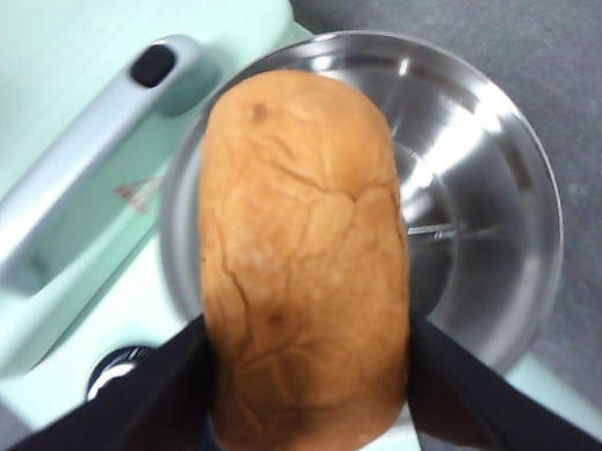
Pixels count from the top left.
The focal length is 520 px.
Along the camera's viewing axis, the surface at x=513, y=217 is 216 millimetres out.
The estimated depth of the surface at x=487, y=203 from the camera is 227 millimetres.
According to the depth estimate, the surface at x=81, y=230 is 253 millimetres from the camera.
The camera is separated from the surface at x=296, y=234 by 105 millimetres.
